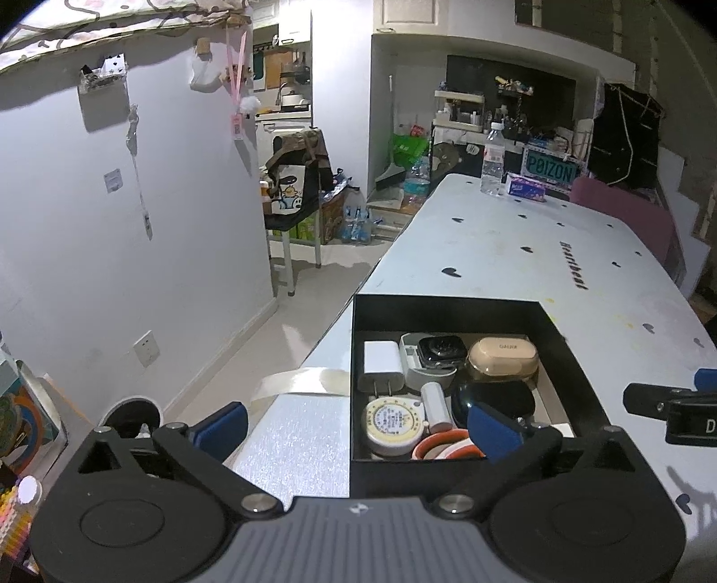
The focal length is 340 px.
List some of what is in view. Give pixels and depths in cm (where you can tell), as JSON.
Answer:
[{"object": "black box", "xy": [448, 314], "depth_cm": 32.2}, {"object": "orange-and-white ring", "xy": [442, 446]}]

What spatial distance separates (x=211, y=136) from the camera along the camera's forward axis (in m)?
0.913

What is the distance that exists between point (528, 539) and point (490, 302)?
293 mm

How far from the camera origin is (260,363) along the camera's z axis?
135.4 centimetres

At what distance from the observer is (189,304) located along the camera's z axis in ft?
3.522

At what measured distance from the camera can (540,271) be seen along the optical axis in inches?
20.27

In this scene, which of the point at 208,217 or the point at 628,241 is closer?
the point at 628,241

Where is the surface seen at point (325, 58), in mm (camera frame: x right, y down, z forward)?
(-210, -1753, 1654)

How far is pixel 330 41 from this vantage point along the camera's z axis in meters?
1.567

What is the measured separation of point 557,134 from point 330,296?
183.3 centimetres

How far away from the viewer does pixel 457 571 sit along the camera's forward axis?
0.041 meters

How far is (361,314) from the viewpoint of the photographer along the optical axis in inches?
12.68

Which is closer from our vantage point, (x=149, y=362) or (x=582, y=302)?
(x=582, y=302)

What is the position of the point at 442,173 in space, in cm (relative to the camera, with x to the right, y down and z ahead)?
(55.3, -100.4, 196.7)

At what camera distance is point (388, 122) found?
6.756ft

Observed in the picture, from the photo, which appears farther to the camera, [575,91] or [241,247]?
[575,91]

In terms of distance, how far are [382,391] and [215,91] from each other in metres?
1.122

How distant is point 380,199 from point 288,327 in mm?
1236
